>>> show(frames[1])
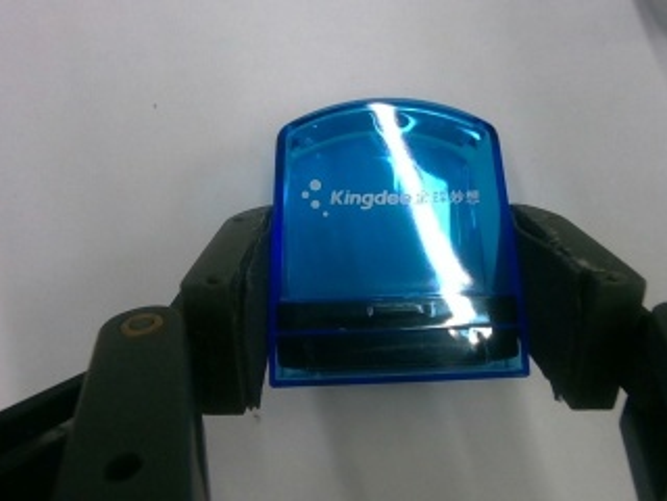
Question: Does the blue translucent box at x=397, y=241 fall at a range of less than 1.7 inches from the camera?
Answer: no

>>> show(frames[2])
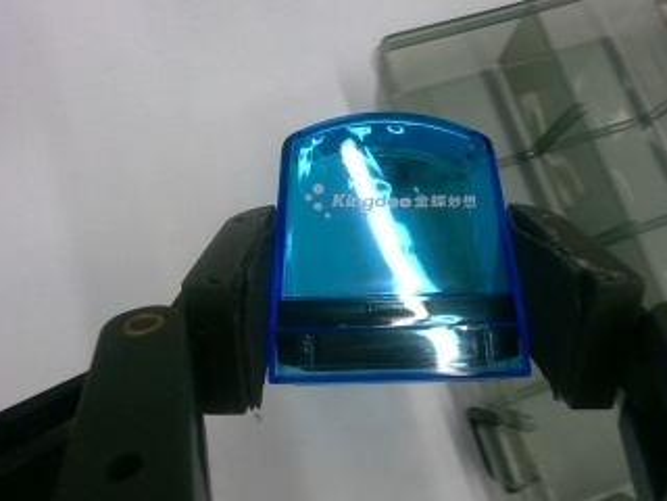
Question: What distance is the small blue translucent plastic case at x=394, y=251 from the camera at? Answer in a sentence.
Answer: It's about 3.6 inches away.

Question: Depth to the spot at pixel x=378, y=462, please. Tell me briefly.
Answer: 7.0 inches, roughly.

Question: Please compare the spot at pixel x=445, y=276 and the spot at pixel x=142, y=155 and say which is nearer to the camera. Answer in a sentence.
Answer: The spot at pixel x=445, y=276 is closest.

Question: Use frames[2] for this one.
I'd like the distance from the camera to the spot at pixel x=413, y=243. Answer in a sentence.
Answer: The camera is 3.6 inches from the spot at pixel x=413, y=243.

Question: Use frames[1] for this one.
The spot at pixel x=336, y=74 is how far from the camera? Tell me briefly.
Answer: 4.5 inches from the camera.

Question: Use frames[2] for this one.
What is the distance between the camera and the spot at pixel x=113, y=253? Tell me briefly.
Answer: About 7.7 inches.

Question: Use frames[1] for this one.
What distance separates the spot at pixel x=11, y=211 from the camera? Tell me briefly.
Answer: Approximately 4.4 inches.

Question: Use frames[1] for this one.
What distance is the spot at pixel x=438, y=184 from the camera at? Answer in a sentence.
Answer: The spot at pixel x=438, y=184 sits about 3.5 inches away.

